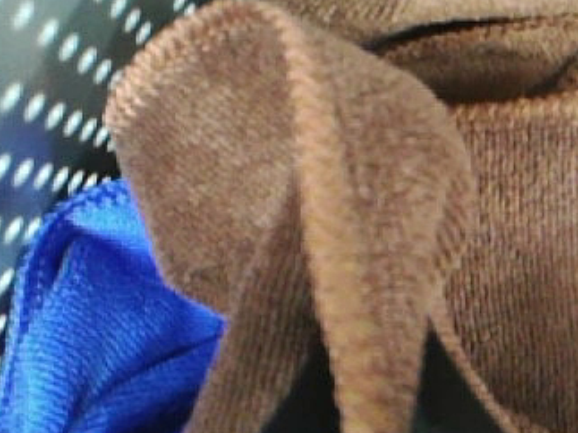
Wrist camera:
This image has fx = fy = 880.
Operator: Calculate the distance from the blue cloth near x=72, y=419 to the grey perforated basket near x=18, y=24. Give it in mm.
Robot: Approximately 73 mm.
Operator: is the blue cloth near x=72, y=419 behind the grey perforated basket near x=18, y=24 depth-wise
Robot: Yes.
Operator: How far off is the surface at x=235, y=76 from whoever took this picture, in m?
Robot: Approximately 0.133 m.
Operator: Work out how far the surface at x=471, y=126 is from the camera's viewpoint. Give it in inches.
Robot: Approximately 6.5 in.
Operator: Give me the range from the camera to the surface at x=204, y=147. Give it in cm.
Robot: Approximately 14.1 cm.
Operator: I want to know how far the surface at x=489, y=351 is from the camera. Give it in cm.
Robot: Approximately 16.8 cm.
